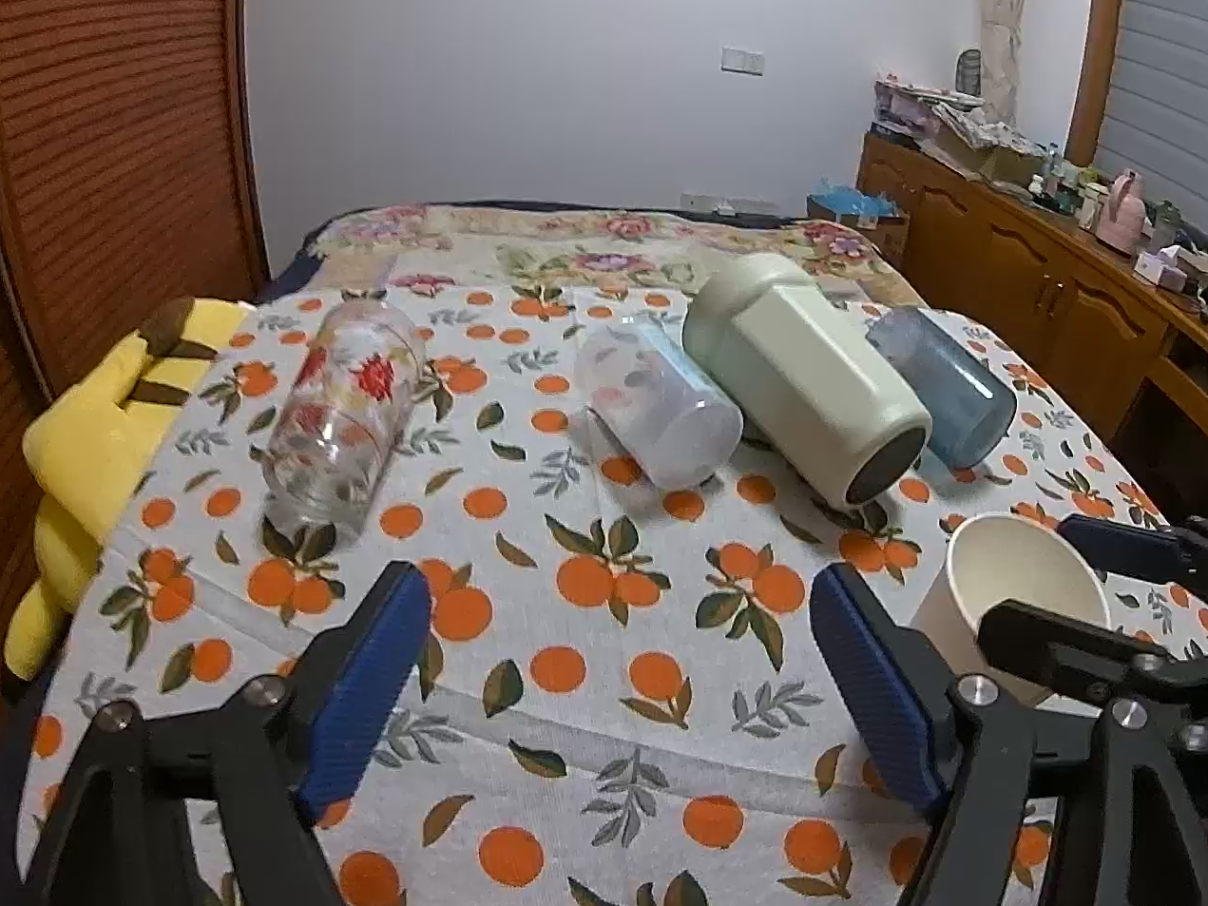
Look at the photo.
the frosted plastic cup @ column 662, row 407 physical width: 0.053 meters
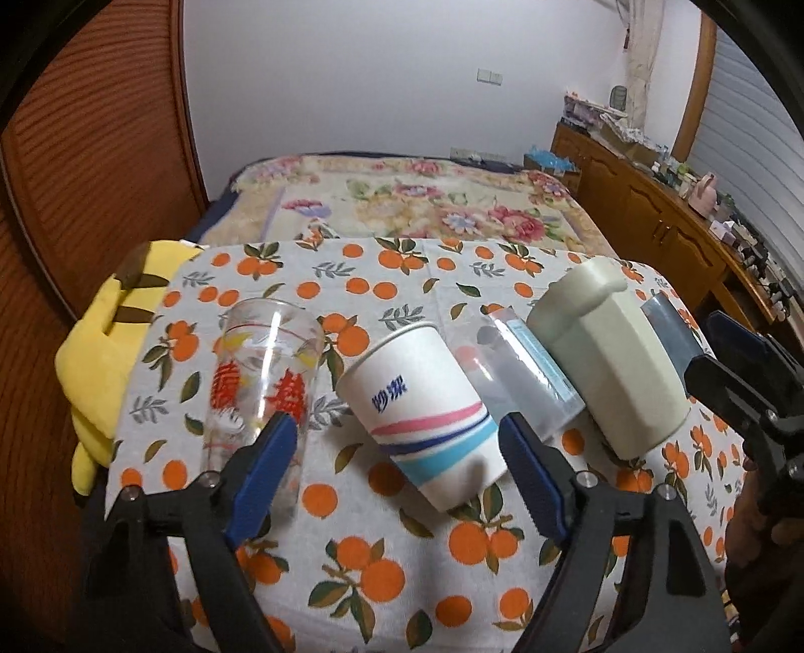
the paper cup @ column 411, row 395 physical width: 0.054 meters
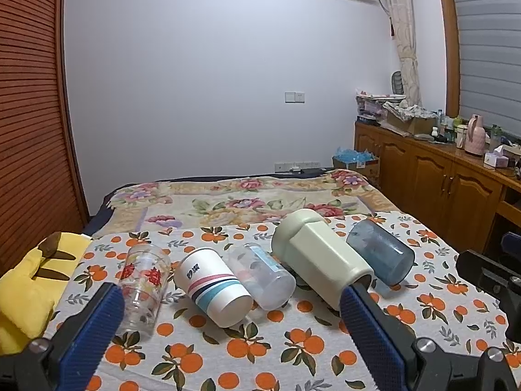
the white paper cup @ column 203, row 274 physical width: 0.057 meters
